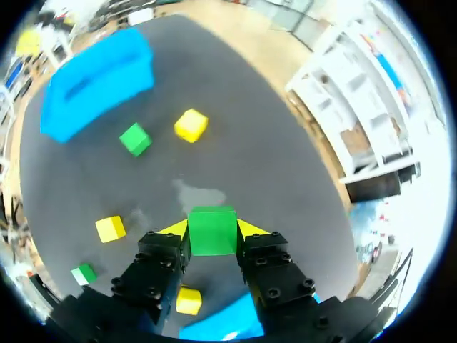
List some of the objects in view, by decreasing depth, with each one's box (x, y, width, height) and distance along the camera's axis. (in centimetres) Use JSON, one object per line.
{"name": "yellow cube", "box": [174, 109, 35, 34], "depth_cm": 20.1}
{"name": "yellow cube", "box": [95, 216, 31, 27], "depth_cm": 14.8}

